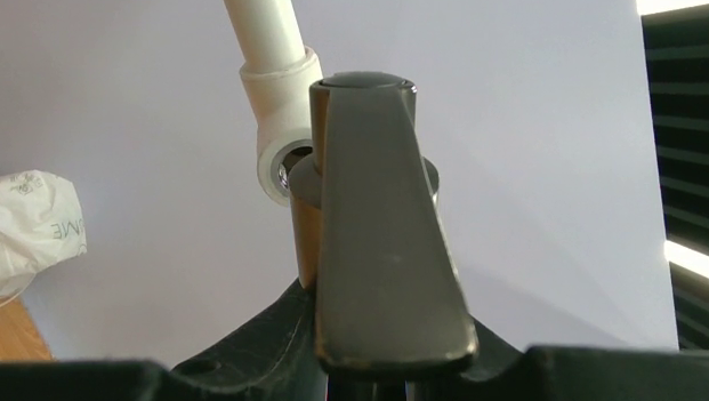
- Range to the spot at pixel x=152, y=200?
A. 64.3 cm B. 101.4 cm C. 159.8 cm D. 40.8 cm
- A
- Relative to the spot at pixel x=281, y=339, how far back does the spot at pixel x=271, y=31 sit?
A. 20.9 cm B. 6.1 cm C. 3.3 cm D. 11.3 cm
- D
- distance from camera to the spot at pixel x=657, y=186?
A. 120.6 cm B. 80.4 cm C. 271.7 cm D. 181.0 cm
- B
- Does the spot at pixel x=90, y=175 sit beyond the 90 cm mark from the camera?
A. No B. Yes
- A
